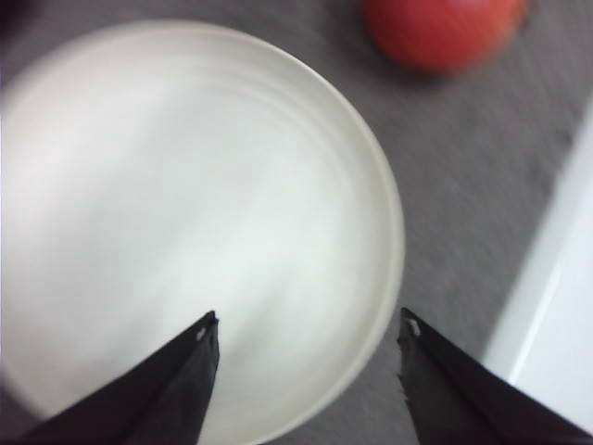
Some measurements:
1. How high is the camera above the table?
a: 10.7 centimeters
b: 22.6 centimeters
b
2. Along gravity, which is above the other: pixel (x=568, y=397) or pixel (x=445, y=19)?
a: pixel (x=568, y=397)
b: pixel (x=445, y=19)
b
